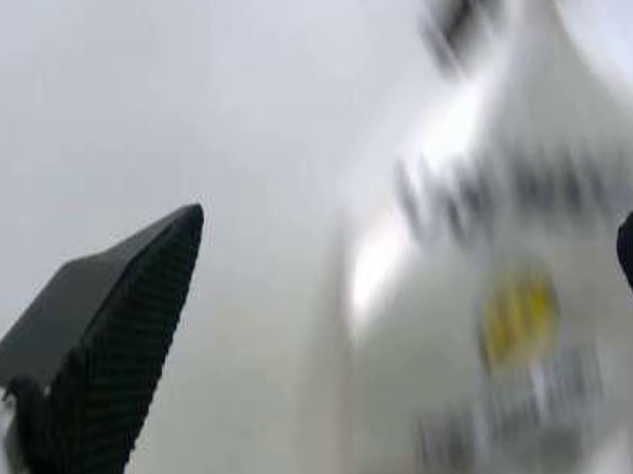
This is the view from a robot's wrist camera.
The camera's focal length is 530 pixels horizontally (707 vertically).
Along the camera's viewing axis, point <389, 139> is 41.2 cm out.
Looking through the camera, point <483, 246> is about 40.5 cm away.
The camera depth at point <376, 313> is 39.0 cm.
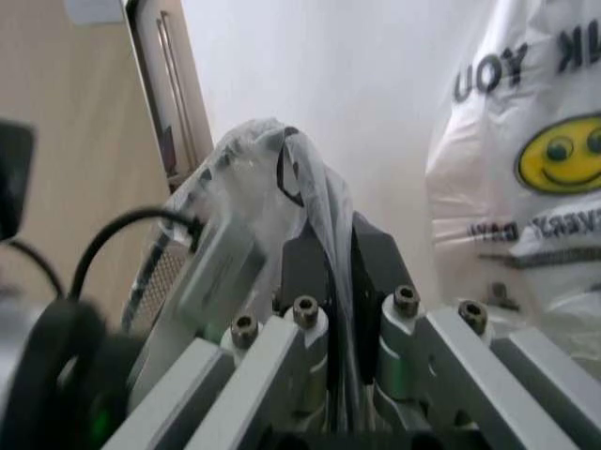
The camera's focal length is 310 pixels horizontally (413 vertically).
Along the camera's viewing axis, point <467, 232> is 38.9 cm out.
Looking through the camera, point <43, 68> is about 141.0 cm away.
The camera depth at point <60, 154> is 146.9 cm.
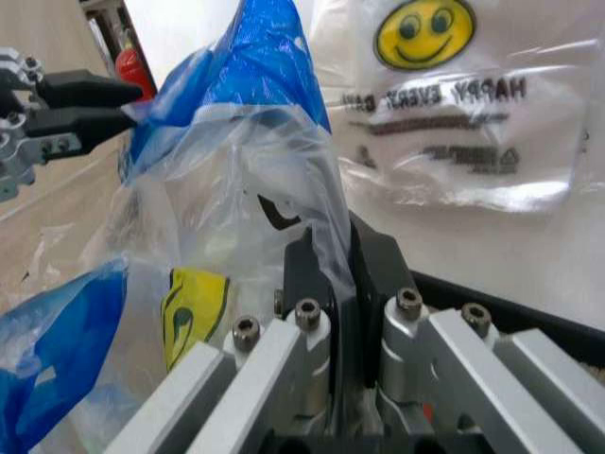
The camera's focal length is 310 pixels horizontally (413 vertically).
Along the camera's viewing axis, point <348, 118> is 44.4 cm out.
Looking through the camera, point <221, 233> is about 13.8 cm away.
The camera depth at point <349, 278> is 10.9 cm.
